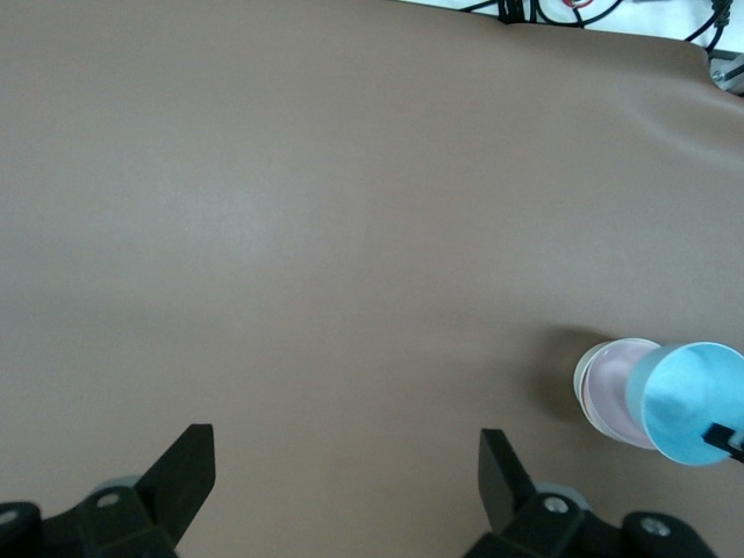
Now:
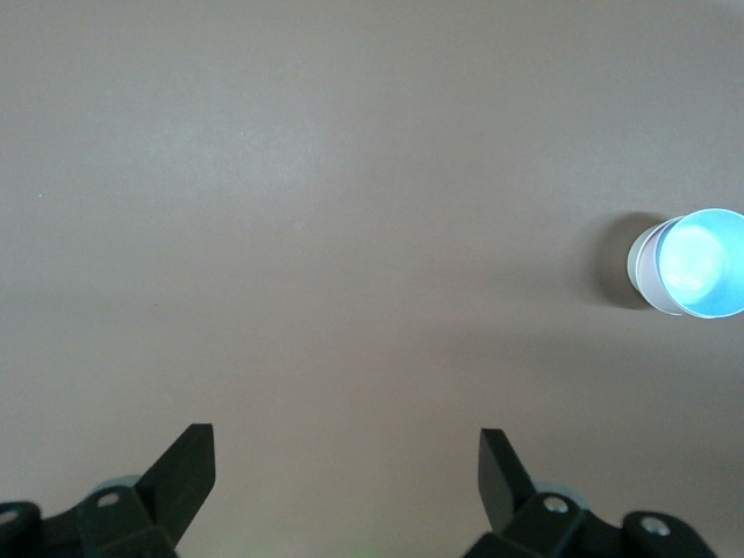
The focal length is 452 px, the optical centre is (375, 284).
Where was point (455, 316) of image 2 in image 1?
[393, 423]
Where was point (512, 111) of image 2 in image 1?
[460, 219]
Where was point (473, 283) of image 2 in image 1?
[414, 389]
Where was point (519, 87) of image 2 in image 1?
[467, 198]
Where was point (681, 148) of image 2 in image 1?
[626, 268]
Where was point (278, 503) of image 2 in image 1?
out of view
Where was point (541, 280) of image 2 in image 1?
[483, 391]
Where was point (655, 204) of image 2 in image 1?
[600, 321]
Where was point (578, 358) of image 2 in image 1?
hidden
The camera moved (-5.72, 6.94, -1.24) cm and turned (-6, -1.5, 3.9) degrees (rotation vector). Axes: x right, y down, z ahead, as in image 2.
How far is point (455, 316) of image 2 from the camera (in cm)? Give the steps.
Same point in image 1: (393, 423)
Lens distortion: small
With the camera's turn undone = (393, 423) rotated by (6, 1.5, -3.9) degrees = (412, 371)
Shift in y = 371 − 316 = 55 px
Pixels from centre = 371 − 284 = 87 px
Depth = (focal length × move down − pixels from centre × move ahead) / shift = (452 × 6.94 − 87 × (-1.24)) / 55 = (3136.88 − (-107.88)) / 55 = 3244.76 / 55 = 59.0 cm
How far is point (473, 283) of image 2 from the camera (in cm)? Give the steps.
Same point in image 1: (414, 389)
Lens distortion: small
With the camera's turn undone = (414, 389) rotated by (6, 1.5, -3.9) degrees = (430, 337)
Shift in y = 337 − 283 = 54 px
Pixels from centre = 337 − 284 = 53 px
Depth = (focal length × move down − pixels from centre × move ahead) / shift = (452 × 6.94 − 53 × (-1.24)) / 54 = (3136.88 − (-65.72)) / 54 = 3202.6 / 54 = 59.3 cm
